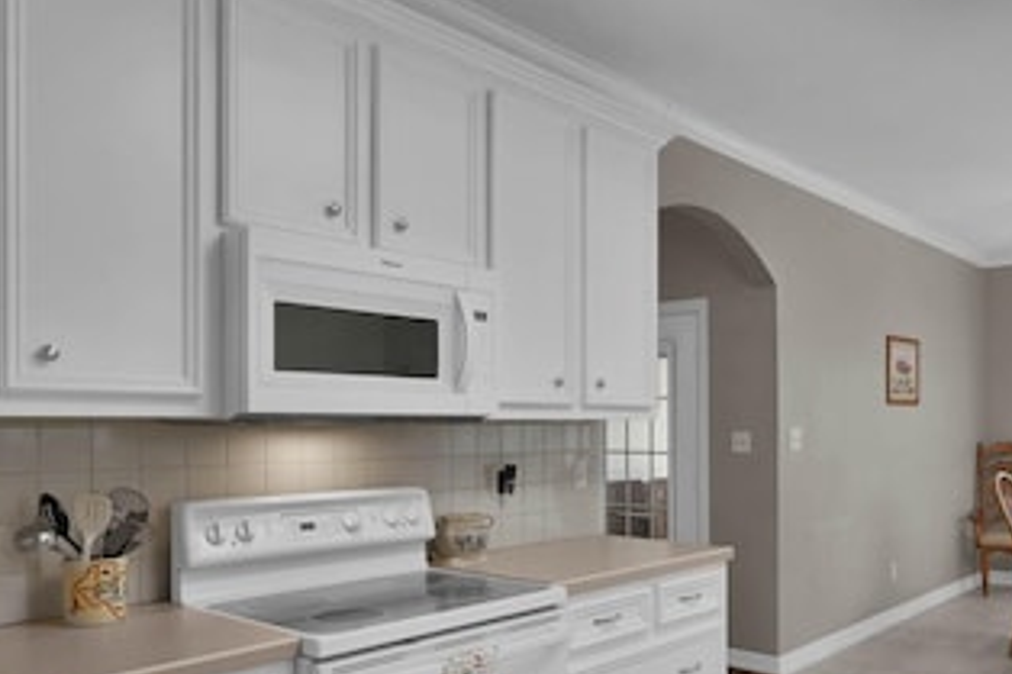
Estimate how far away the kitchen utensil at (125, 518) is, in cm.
214.6
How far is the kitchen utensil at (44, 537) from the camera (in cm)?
204.0
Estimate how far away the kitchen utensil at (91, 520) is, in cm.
210.9
